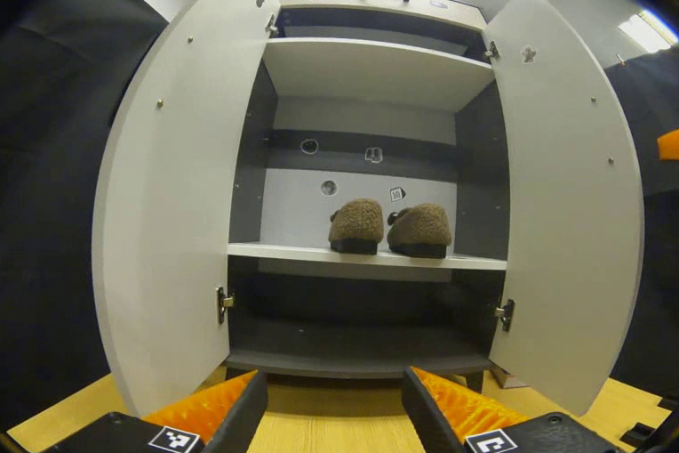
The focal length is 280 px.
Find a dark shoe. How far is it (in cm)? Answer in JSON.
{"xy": [355, 222], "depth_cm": 39.7}
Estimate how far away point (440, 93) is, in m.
0.574
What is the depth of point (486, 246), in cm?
53.4
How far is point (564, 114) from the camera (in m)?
0.278
